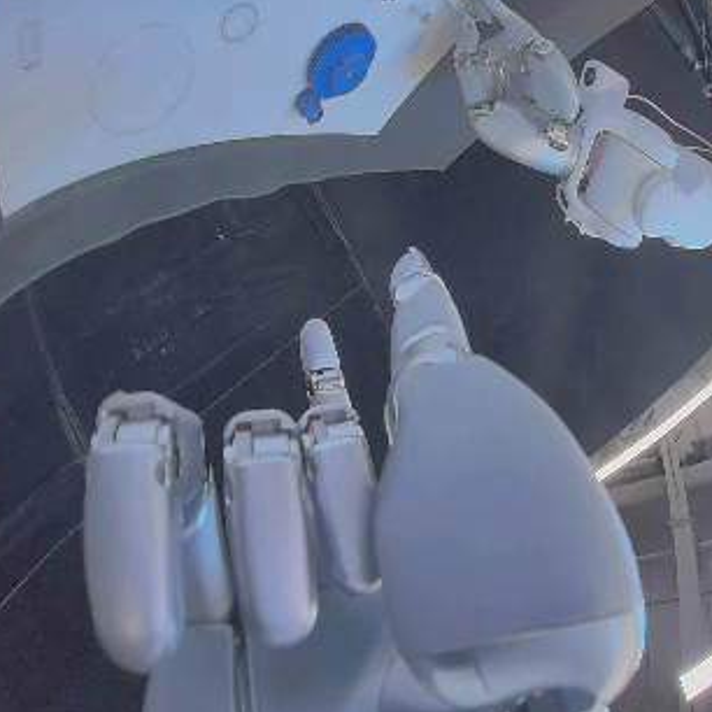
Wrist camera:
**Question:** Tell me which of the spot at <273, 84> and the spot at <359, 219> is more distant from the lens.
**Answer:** The spot at <359, 219>

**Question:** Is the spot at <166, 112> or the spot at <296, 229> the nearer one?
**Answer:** The spot at <166, 112>

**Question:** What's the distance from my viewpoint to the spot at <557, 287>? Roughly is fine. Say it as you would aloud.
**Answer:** Ninety-three centimetres

